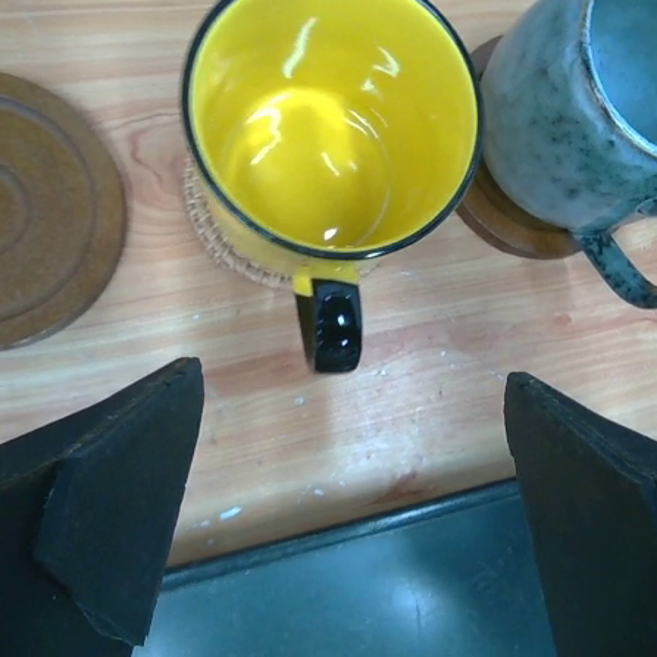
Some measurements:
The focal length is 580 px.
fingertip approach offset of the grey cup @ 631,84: 157 millimetres.
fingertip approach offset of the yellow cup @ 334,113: 130 millimetres.
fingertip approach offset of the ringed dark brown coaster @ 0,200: 90 millimetres.
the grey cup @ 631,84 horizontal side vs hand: Right.
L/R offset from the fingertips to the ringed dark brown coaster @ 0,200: 139 millimetres left.
